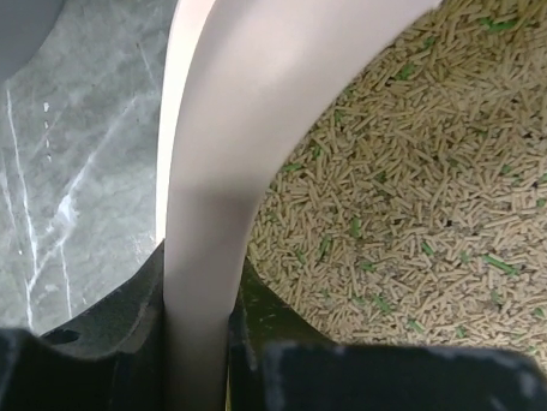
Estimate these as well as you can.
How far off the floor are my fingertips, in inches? 4.0
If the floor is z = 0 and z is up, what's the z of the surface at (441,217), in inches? 1.5
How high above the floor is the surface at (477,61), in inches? 1.4
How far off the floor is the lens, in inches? 9.2
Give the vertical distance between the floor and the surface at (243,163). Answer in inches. 6.2
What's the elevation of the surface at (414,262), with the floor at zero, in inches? 1.6
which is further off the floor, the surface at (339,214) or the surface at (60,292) surface at (339,214)
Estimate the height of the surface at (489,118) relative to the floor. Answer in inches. 1.4
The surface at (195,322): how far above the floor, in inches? 6.2
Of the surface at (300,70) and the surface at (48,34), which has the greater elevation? surface at (300,70)
